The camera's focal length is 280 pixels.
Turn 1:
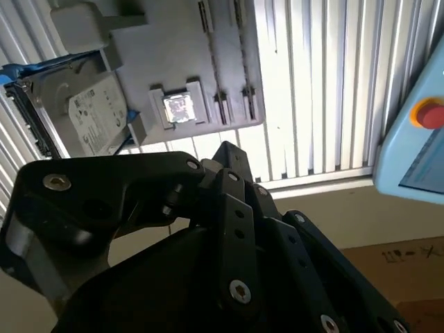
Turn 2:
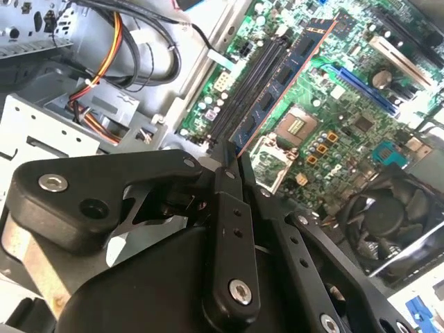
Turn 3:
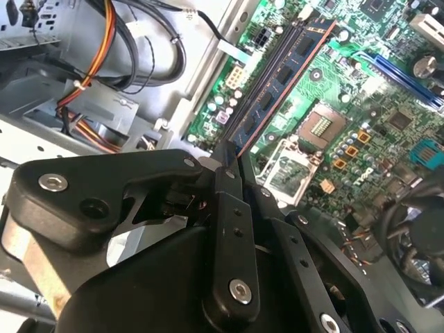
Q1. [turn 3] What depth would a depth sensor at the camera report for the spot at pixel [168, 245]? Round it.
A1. ~8 centimetres

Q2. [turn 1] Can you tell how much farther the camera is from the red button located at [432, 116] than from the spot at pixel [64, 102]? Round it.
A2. ~8 centimetres

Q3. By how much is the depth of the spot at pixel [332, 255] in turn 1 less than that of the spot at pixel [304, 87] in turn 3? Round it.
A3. 17 centimetres

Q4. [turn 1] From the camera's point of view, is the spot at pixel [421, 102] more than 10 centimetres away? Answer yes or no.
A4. Yes

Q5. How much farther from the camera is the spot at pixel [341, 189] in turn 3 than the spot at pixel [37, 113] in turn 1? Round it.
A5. 12 centimetres

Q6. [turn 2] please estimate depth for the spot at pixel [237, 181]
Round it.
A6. ~12 centimetres

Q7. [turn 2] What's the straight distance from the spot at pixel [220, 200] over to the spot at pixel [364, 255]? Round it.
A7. ~24 centimetres

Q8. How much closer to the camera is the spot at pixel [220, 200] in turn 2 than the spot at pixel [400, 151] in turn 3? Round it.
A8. 21 centimetres

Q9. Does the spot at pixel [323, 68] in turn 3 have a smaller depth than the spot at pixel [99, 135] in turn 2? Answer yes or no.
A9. Yes

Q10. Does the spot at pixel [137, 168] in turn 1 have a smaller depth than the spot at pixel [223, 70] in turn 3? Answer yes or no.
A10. Yes

